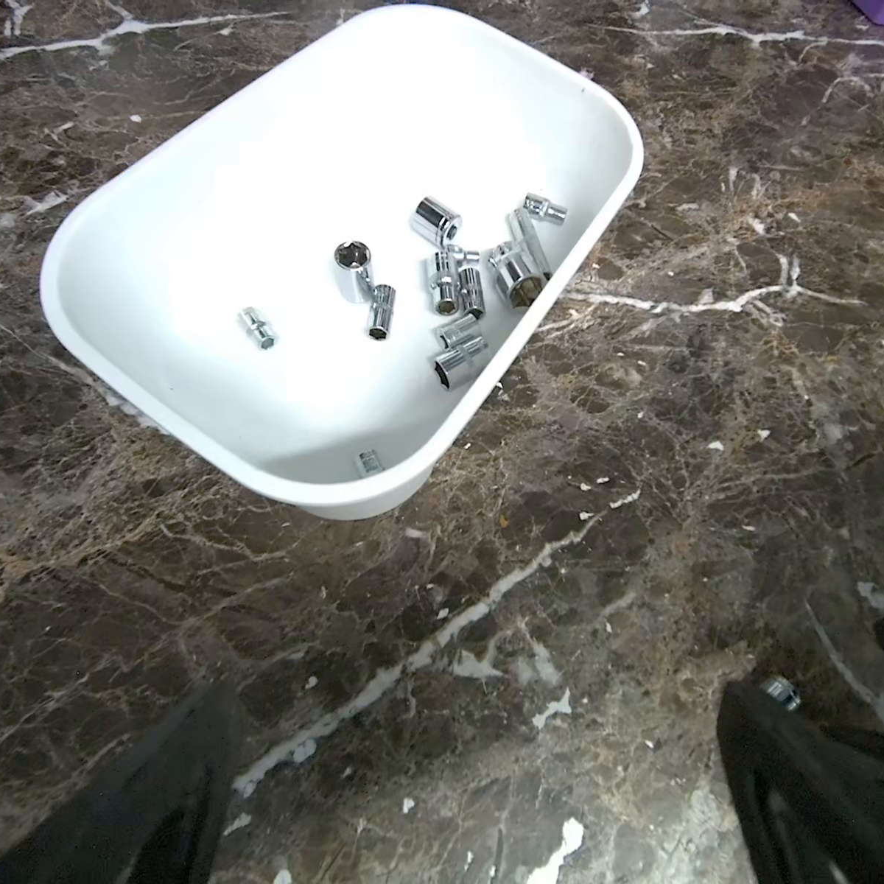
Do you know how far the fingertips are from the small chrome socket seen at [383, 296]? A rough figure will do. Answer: 8 in.
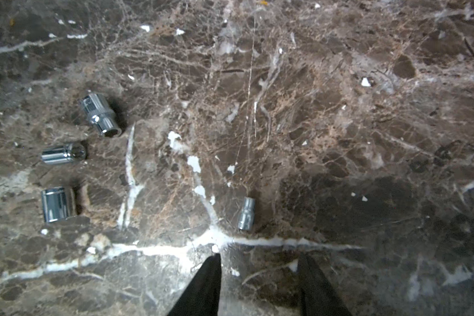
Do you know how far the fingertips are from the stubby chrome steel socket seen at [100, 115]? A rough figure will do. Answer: 6 in.
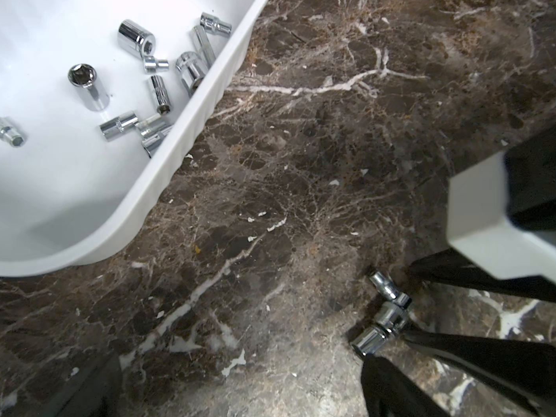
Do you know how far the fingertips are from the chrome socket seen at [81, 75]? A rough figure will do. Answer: 8 in.
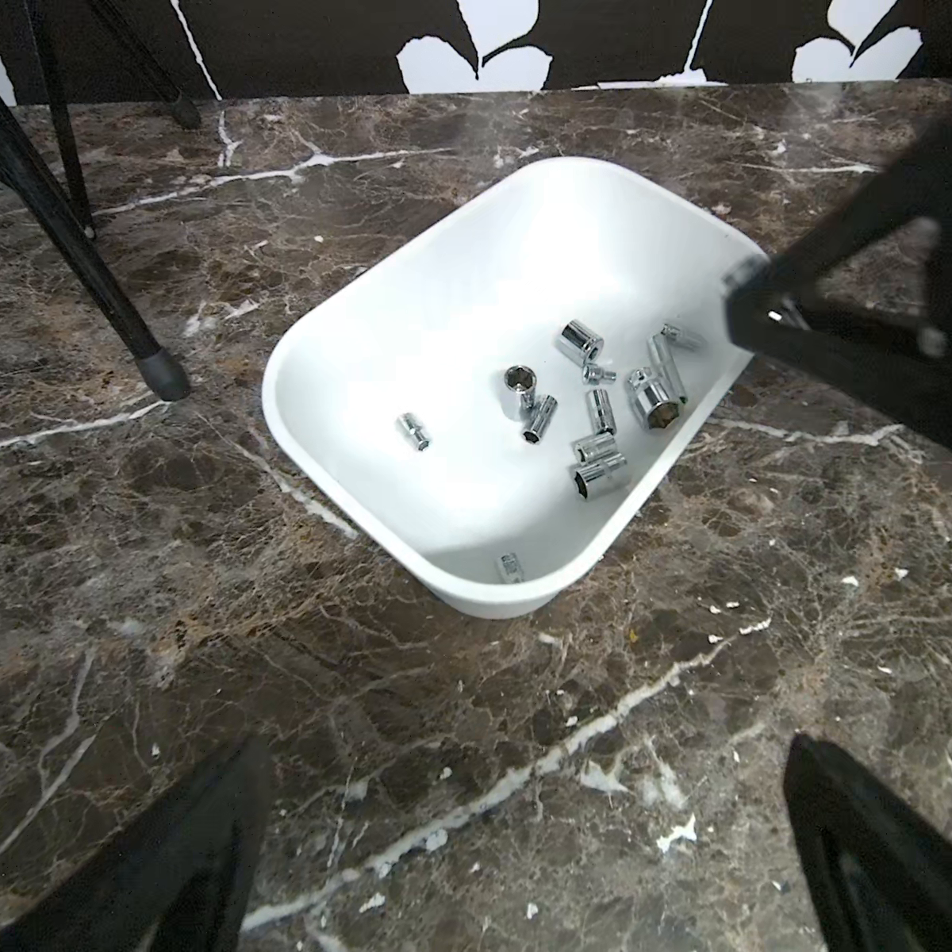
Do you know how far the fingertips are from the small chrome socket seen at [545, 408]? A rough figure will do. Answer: 8 in.
